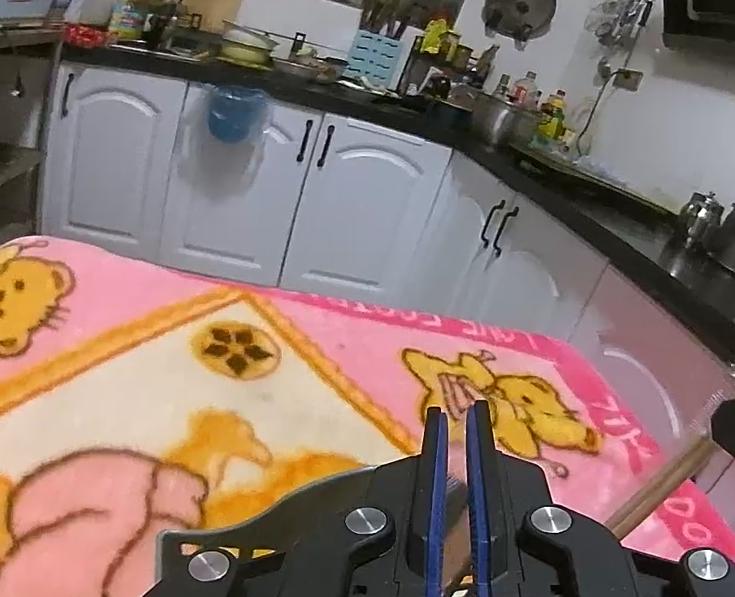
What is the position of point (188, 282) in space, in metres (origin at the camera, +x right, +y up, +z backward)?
(-0.211, 0.019, -0.564)

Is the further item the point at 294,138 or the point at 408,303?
the point at 408,303

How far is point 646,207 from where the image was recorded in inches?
44.25

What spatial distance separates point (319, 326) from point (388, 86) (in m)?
1.536

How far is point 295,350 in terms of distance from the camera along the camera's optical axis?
0.507 m

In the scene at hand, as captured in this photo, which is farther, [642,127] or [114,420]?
[642,127]

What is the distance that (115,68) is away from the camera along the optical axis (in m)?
1.194

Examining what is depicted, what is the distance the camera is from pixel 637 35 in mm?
1477

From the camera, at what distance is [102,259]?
0.533 metres

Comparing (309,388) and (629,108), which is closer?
(309,388)

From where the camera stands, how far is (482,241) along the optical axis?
1.212 metres

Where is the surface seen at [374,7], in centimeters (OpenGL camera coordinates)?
(-1.1, 113.1, -172.5)

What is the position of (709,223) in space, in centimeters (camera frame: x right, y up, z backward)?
(77.1, 17.8, -94.1)

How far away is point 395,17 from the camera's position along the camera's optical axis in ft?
5.732

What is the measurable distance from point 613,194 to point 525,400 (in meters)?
0.786

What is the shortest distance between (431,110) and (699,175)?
94.2cm

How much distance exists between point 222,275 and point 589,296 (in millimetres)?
1150

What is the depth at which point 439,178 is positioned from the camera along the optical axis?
150.1cm

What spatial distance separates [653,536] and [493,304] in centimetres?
76.8

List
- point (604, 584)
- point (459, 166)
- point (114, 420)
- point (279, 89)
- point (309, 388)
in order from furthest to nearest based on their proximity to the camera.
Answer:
point (459, 166)
point (279, 89)
point (309, 388)
point (114, 420)
point (604, 584)

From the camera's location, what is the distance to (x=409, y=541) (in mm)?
73

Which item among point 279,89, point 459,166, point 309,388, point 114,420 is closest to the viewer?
point 114,420

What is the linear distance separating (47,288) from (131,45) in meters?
1.128
